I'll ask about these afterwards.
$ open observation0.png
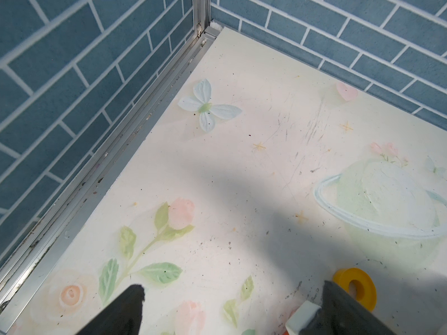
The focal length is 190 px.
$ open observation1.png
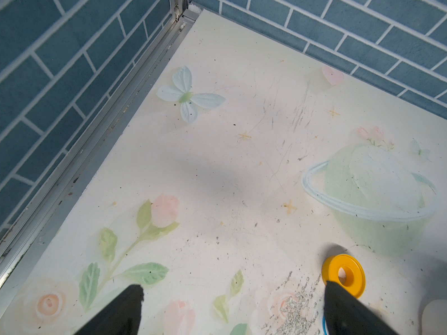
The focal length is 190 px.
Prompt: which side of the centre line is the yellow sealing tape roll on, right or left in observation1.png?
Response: right

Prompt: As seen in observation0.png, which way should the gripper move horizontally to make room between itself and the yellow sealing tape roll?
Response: left

